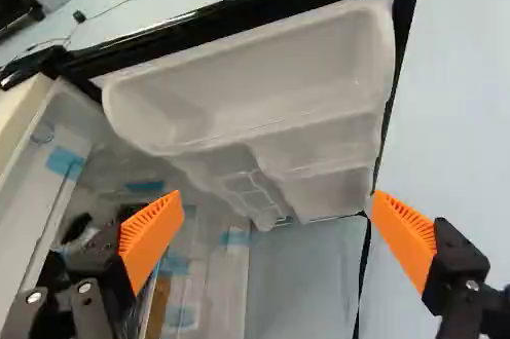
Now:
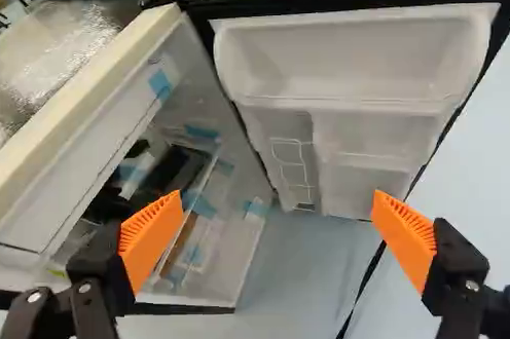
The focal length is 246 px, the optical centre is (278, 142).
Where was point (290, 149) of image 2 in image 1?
[241, 181]
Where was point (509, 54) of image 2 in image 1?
[428, 12]
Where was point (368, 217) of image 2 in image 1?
[346, 211]
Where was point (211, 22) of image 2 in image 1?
[93, 81]
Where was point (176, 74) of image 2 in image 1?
[83, 143]
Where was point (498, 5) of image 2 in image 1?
out of view
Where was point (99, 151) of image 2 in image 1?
[2, 276]
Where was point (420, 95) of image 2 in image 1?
[348, 94]
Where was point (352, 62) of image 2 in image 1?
[269, 80]
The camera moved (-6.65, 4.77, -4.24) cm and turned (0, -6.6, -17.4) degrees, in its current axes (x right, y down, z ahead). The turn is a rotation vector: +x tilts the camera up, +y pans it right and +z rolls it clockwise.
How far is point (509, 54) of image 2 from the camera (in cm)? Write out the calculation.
Match in image 1: (428, 12)
Lens distortion: too large to triangulate
Depth ~ 130.7 cm
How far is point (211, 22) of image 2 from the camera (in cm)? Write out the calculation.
Match in image 1: (93, 81)
Lens distortion: small
With the camera's turn undone = (93, 81) rotated by (0, 6.6, 17.4) degrees = (158, 40)
Shift in x = 158 - 211 = -53 px
Pixels from centre = 158 - 278 = -120 px
Depth = (focal length * move right - pixels from centre * move ahead) / shift = (246 * (-6.65) - (-120) * (-4.24)) / (-53) = (-1635.9 - 508.8) / (-53) = -2144.7 / (-53) = 40.5 cm
